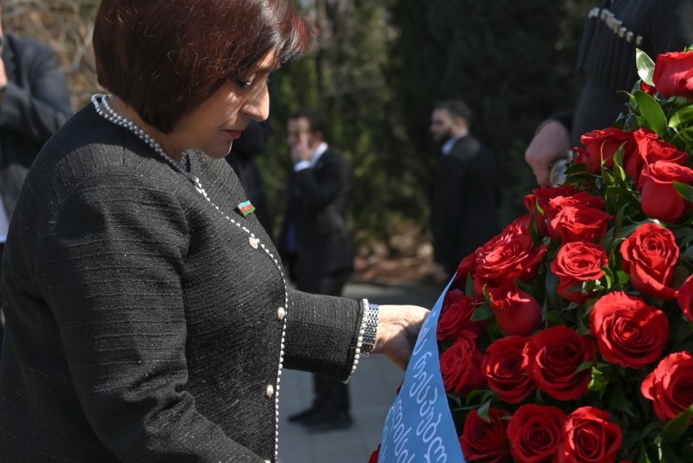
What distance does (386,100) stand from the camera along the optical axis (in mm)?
19878

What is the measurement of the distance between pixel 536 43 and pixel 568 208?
12908 millimetres

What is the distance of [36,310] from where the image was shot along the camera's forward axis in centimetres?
221

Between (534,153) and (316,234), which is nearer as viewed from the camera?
(534,153)

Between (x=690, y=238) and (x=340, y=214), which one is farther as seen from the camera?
(x=340, y=214)

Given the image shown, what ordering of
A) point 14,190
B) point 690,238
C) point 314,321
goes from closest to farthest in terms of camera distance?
point 690,238 → point 314,321 → point 14,190

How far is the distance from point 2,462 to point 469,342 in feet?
2.42

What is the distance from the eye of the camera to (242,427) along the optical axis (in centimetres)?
234

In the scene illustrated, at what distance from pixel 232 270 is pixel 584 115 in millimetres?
1713

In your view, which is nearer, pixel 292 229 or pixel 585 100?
pixel 585 100

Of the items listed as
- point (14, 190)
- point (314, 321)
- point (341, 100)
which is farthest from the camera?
point (341, 100)

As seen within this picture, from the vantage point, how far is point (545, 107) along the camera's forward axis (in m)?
14.9

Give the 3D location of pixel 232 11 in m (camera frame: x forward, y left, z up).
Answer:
(2.17, 0.16, 0.32)

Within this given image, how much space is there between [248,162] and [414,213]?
11857 mm

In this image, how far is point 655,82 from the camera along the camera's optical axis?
7.43ft

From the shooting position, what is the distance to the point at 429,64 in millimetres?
16132

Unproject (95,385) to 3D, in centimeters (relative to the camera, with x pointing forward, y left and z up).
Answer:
(209, 35, -21)

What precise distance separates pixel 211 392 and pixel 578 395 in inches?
23.2

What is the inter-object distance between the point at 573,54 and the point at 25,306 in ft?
42.9

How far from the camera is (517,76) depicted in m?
14.8

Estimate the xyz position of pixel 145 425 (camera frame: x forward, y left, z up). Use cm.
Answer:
(210, 28, -27)

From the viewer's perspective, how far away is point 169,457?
2.11 metres

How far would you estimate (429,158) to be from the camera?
1664cm
